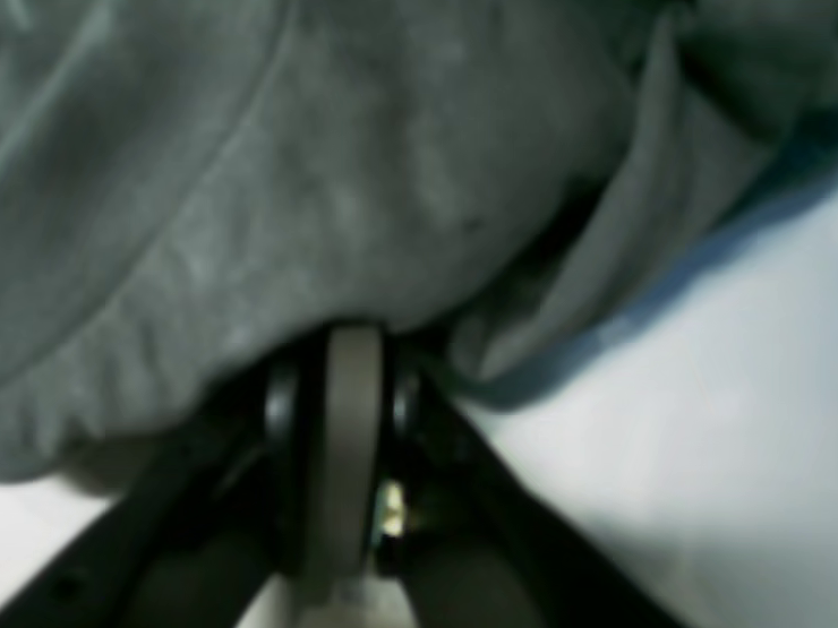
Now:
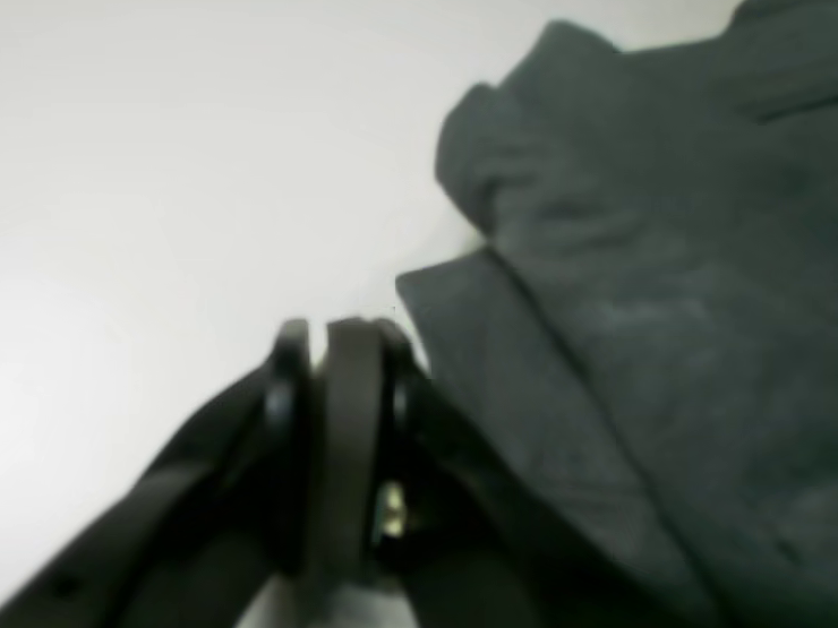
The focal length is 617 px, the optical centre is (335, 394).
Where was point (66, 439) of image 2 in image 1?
out of view
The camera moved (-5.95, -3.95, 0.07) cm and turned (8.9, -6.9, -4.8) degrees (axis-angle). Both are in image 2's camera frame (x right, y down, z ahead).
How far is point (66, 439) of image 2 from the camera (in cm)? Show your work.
Same point in image 1: out of view, so can't triangulate
Depth ~ 15.0 cm
